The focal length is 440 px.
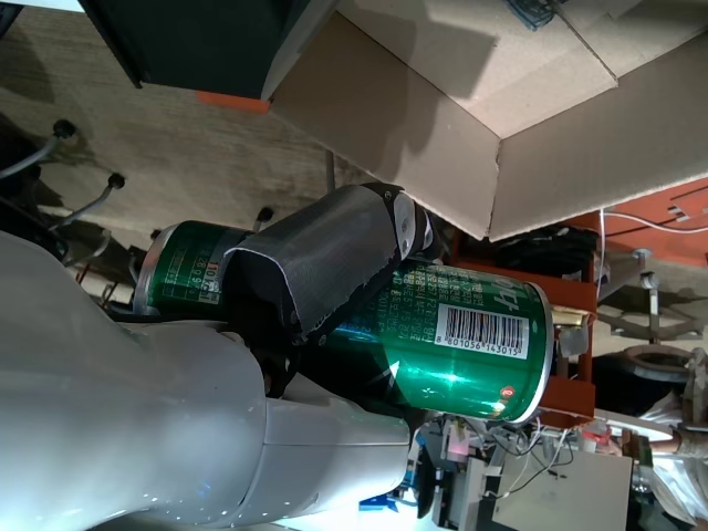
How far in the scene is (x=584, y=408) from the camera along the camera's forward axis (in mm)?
1057

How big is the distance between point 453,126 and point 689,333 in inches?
91.38

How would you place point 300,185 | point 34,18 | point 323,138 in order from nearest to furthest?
point 323,138 < point 34,18 < point 300,185

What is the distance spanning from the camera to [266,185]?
1963mm

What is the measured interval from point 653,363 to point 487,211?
206.8cm

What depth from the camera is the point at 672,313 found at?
2074mm

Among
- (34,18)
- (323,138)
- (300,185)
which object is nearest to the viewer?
(323,138)

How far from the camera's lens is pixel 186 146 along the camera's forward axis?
1.819 m

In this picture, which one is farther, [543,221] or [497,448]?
[497,448]

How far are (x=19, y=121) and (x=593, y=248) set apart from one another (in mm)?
2362

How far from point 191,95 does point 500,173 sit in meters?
1.489

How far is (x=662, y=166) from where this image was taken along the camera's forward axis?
0.735 feet

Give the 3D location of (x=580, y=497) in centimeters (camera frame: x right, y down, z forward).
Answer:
(73.2, 75.5, 140.6)

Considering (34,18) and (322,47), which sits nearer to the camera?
(322,47)

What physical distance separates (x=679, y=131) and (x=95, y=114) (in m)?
2.042

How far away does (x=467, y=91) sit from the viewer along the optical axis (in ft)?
0.980

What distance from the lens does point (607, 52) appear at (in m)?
0.252

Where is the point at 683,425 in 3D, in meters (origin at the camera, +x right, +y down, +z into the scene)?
(1.311, 0.635, 1.722)

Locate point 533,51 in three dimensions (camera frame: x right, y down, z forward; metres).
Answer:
(0.107, -0.131, 0.260)

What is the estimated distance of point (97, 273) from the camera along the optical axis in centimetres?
295.8

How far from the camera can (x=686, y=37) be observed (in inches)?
9.24

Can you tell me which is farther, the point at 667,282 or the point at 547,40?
the point at 667,282
